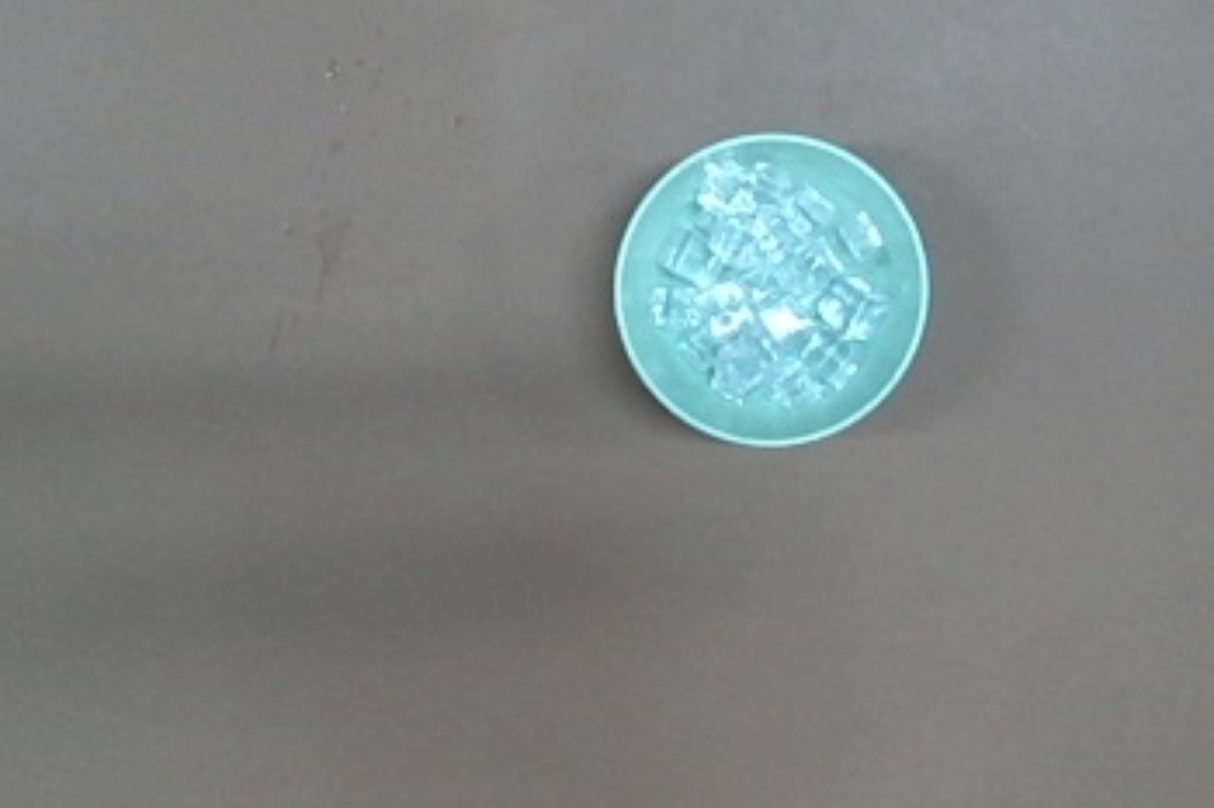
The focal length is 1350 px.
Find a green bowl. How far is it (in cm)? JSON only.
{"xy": [816, 164], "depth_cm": 58.4}
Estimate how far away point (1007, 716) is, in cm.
66.0
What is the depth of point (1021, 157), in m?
0.618
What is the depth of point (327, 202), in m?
0.623
